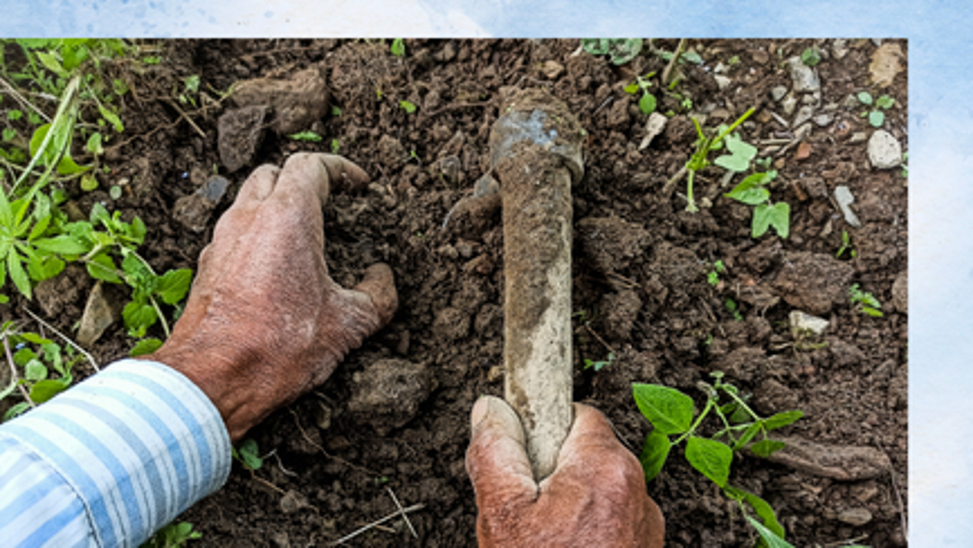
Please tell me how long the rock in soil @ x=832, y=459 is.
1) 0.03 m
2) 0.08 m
2

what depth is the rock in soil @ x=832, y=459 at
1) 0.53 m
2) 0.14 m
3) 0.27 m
1

